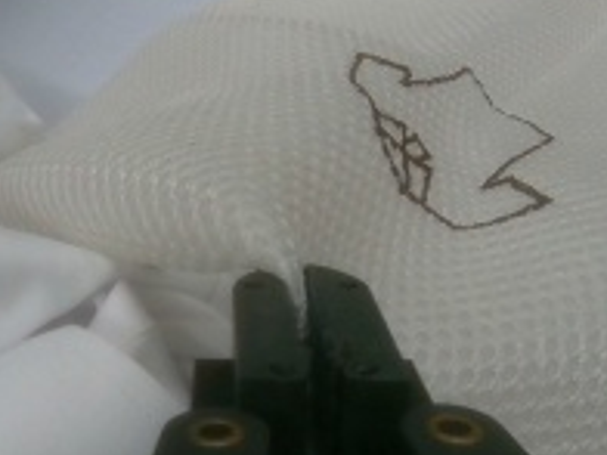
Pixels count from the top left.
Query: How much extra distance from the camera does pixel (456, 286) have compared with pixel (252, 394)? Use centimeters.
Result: 10.2 cm
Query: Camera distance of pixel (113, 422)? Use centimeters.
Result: 9.8 cm
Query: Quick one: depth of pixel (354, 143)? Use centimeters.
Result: 19.0 cm
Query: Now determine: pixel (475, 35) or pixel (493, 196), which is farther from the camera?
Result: pixel (475, 35)
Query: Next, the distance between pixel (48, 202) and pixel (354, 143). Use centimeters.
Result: 8.3 cm
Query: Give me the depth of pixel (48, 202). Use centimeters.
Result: 15.7 cm
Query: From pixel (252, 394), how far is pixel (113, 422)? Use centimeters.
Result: 3.2 cm
